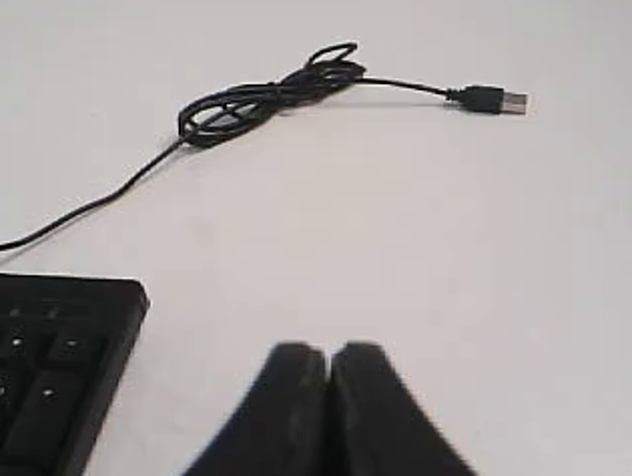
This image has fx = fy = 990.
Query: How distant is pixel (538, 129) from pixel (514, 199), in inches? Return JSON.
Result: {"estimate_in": 2.5}
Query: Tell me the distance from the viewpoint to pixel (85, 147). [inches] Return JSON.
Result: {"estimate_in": 19.8}
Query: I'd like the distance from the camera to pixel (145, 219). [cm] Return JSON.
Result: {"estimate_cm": 45.1}
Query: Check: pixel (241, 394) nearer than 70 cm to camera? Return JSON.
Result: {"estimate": true}
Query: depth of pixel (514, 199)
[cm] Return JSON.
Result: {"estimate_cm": 45.1}
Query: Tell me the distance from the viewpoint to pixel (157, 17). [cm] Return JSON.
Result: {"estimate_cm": 62.6}
